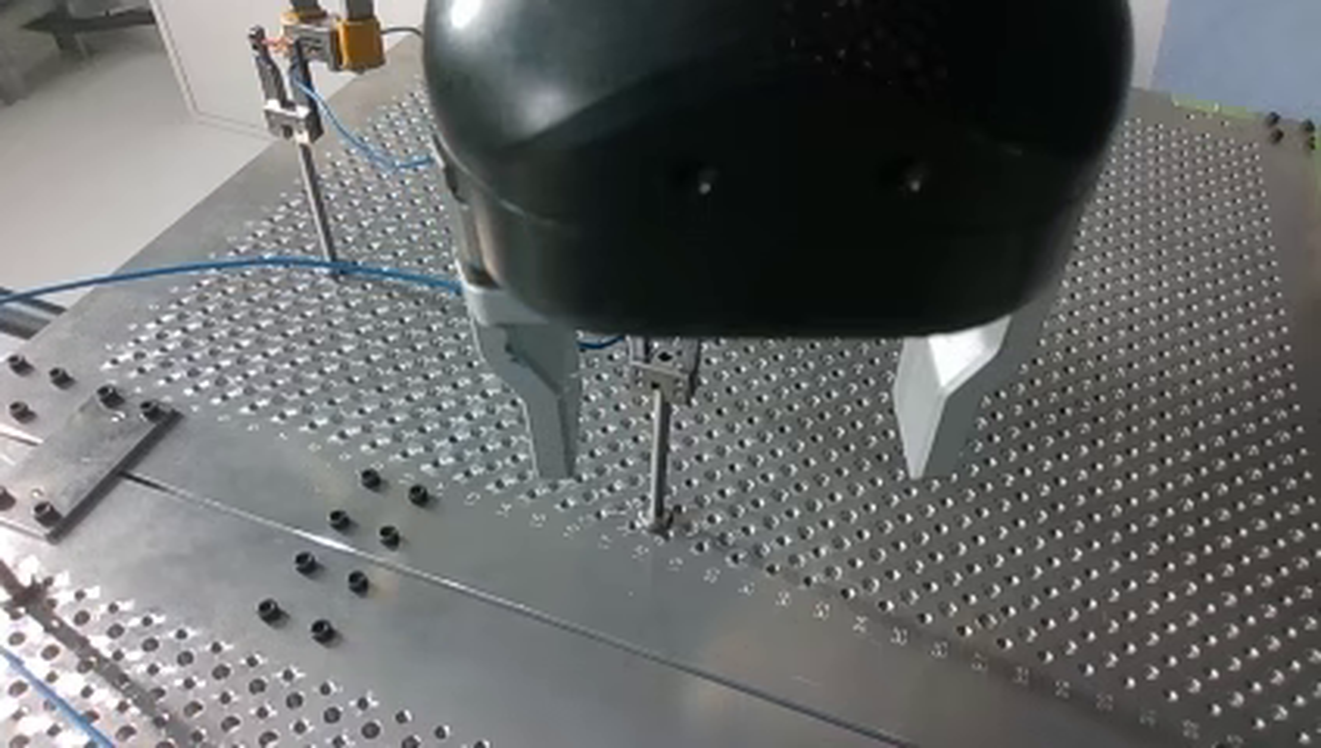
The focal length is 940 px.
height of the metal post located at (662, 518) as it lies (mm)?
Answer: 93
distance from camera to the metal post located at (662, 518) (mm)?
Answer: 521
